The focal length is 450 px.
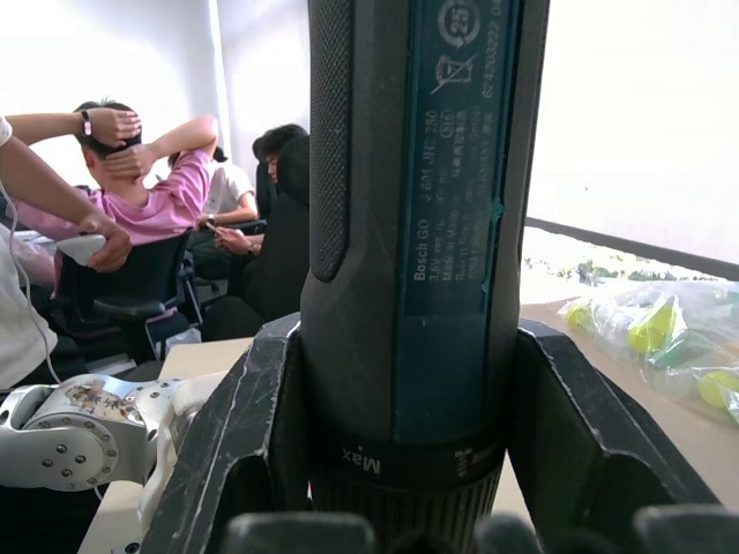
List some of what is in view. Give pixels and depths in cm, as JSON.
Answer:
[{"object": "barrel", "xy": [410, 231], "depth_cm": 6.1}]

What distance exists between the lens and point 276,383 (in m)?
0.064

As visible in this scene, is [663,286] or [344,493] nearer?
[344,493]

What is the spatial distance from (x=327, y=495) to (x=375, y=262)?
46mm

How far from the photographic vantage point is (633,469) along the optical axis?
0.183 feet

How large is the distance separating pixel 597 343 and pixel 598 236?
22.98 inches

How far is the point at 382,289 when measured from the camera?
63 millimetres

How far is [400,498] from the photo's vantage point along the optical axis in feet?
0.241

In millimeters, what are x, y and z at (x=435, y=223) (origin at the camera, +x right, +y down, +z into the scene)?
(9, -7, 61)

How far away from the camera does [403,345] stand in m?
0.065

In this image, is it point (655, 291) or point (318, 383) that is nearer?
point (318, 383)

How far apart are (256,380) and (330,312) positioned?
1.5 cm

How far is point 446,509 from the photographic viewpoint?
75 millimetres

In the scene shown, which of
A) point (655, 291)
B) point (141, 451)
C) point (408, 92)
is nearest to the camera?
point (408, 92)

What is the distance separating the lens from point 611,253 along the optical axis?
1.013 m

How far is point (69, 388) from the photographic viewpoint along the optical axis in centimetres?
29.2

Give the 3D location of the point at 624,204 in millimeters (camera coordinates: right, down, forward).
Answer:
(523, -144, 931)
